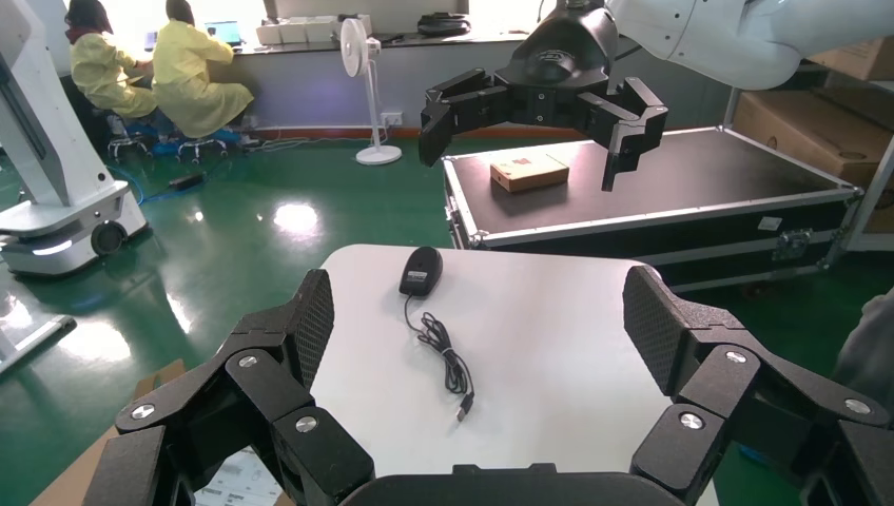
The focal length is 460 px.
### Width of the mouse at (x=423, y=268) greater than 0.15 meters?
no

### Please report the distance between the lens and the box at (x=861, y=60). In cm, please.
167.3 centimeters

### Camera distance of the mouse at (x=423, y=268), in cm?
77.7 centimeters

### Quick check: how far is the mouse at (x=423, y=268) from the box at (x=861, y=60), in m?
1.947 meters

